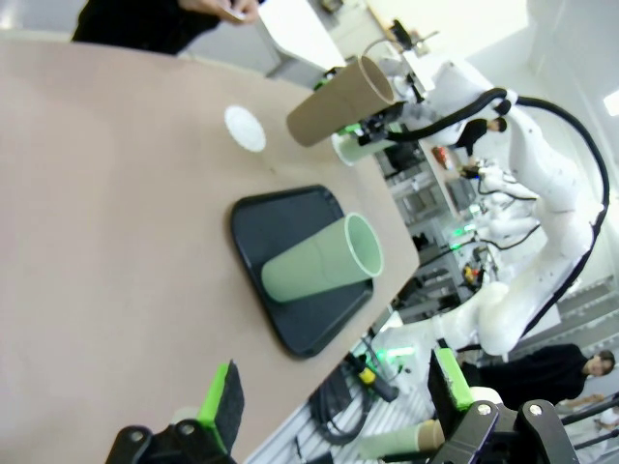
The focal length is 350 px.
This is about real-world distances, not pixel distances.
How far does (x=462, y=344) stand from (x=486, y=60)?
3665mm

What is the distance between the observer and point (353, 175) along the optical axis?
926 millimetres

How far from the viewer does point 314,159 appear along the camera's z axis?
78.7cm

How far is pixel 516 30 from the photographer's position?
2.762 m

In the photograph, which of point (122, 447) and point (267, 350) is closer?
point (122, 447)

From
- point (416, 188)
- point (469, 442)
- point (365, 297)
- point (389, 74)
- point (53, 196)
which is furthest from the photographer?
point (416, 188)

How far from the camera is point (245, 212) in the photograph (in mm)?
534

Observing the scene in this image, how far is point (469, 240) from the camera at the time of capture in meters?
2.126

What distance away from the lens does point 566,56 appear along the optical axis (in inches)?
100.86

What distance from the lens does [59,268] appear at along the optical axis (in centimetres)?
28.3

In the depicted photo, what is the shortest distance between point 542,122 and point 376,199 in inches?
164.35

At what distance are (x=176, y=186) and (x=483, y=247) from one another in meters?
2.702

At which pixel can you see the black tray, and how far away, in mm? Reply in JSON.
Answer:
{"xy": [291, 217], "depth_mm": 622}

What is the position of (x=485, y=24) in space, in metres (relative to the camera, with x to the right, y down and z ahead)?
(1.873, -2.272, 2.951)

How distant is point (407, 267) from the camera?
98.6 cm

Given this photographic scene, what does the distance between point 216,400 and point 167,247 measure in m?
0.329

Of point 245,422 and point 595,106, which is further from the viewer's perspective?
point 595,106

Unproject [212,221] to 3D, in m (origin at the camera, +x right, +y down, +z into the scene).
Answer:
(-0.135, -0.021, 0.475)
